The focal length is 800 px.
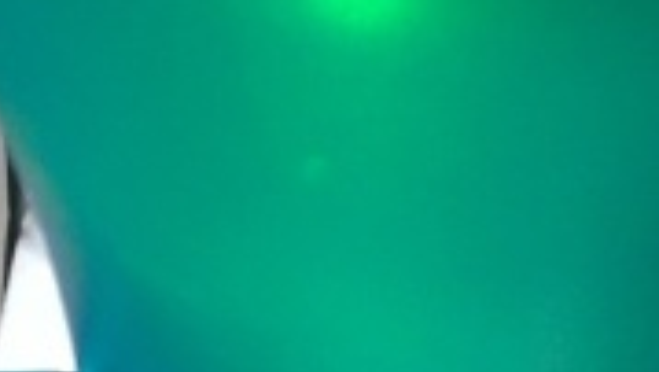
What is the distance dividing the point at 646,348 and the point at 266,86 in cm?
2.7

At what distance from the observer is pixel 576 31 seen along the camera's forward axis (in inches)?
1.62

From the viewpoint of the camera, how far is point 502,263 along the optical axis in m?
0.046

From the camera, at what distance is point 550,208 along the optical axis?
0.146 feet

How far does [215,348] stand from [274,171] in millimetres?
13

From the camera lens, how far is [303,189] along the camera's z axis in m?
0.046

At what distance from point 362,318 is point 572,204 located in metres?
0.014

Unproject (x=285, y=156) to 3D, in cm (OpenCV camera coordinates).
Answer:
(-0.3, -0.2, 4.5)

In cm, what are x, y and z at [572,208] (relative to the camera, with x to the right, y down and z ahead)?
(1.3, 0.1, 4.4)

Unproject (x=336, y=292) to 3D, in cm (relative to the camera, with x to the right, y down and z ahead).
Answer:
(0.0, 0.6, 4.8)

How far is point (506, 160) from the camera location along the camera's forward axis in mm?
44

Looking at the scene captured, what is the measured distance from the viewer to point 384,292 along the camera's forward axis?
0.047m

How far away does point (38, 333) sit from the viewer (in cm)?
27.2

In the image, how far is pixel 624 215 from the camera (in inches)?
1.75

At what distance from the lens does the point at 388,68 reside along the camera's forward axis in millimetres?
43

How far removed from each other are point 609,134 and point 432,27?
11mm
